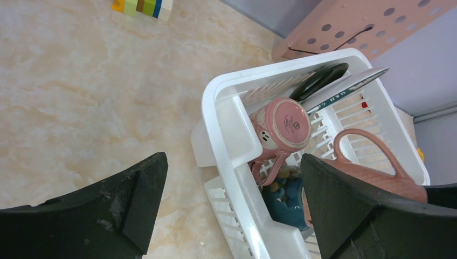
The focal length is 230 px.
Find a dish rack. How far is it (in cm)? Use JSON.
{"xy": [240, 91], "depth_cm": 33.7}
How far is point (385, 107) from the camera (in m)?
0.479
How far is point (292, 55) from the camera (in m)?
0.552
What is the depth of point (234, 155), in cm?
31.5
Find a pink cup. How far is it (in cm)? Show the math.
Position in the image: (279, 121)
Opposite edges: (279, 97), (280, 167)
Span in the image = sqrt((280 - 279)**2 + (167 - 97)**2) = 70 px
Physical span ~ 10.7 cm
Depth = focal length * physical span / span in the image = 230 * 10.7 / 70 = 35.2 cm
